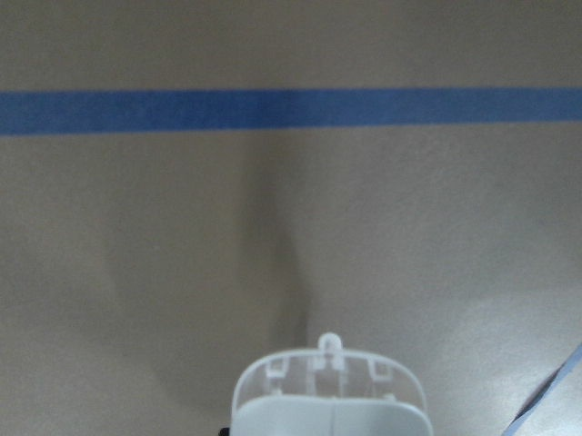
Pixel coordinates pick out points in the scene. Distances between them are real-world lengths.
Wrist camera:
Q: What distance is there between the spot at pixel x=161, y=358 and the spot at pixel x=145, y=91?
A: My estimate is 4.3 inches.
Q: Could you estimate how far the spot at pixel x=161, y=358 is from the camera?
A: It's 6.6 inches away.
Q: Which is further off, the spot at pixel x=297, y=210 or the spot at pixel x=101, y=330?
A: The more distant is the spot at pixel x=101, y=330.
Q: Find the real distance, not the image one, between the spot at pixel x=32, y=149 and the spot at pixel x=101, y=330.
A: My estimate is 2.9 inches.
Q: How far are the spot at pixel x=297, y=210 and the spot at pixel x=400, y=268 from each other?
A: ~2.1 inches
